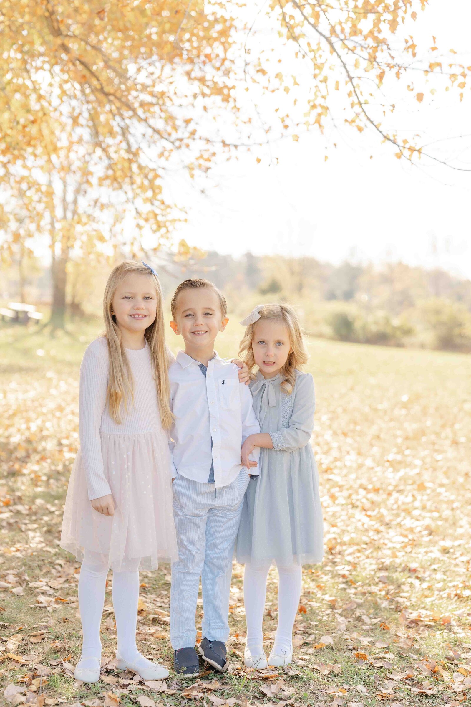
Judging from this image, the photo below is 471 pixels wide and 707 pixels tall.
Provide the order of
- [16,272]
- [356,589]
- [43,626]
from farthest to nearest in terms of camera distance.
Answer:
1. [16,272]
2. [356,589]
3. [43,626]

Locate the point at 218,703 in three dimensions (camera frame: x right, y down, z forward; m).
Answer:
(-0.07, 1.47, 2.58)

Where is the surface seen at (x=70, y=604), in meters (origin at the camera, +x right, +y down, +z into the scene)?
(-0.98, 1.49, 3.65)

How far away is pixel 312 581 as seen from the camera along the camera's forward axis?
4324mm

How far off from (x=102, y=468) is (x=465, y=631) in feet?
7.92

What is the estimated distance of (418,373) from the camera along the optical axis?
49.1 feet

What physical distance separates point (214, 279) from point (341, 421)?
2934 cm

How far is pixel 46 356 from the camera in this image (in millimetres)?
15859

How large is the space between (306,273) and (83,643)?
28.4 meters

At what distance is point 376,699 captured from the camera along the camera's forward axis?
9.16ft

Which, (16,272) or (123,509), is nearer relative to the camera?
(123,509)

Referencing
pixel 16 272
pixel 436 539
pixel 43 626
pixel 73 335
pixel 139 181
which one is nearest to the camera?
pixel 43 626

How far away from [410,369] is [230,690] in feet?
44.9

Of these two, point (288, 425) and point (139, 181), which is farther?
point (139, 181)

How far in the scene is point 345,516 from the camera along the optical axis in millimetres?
5715

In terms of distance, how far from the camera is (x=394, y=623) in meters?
3.67

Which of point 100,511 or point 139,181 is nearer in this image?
point 100,511

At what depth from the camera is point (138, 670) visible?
273cm

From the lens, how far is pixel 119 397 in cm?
264

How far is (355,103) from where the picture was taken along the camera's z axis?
164 inches

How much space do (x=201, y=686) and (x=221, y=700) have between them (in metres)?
0.13

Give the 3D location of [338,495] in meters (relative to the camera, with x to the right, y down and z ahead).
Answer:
(1.08, 1.48, 6.41)

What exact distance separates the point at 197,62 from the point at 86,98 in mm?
1260
